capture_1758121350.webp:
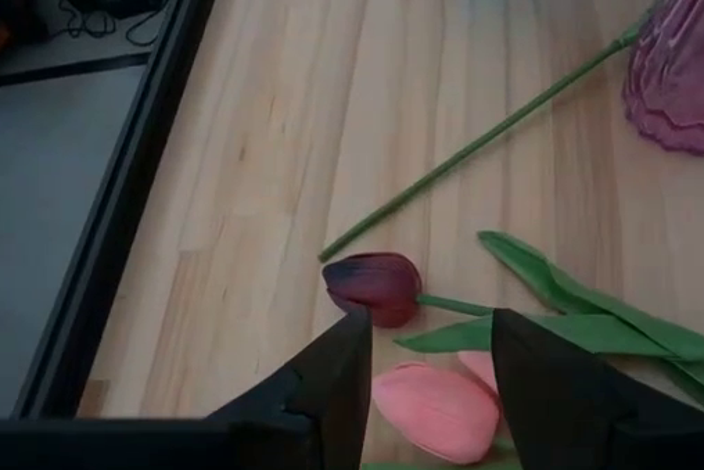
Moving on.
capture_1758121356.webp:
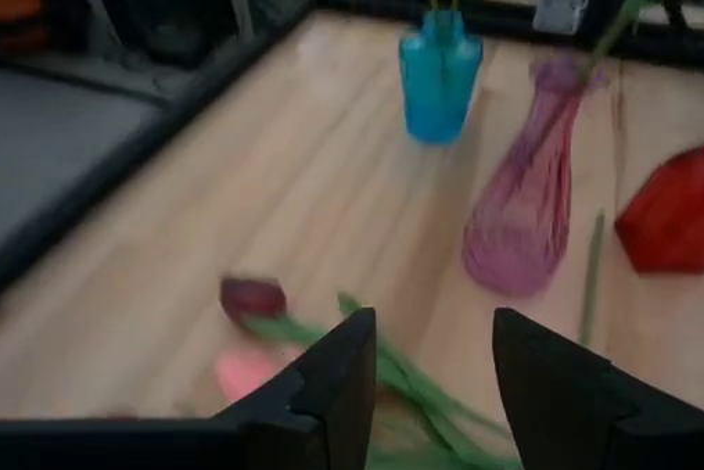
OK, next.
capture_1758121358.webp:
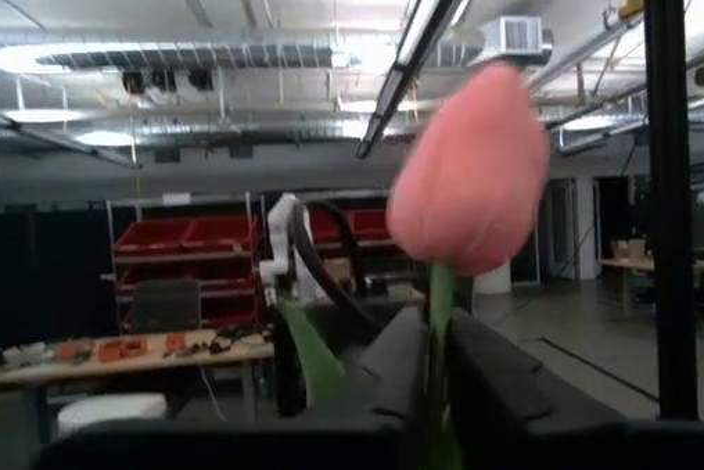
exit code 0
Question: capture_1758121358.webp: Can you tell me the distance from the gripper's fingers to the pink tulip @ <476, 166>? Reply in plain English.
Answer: The pink tulip @ <476, 166> is 4cm away.

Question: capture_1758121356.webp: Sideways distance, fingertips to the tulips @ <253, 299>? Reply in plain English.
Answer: For the tulips @ <253, 299>: 10cm to the left.

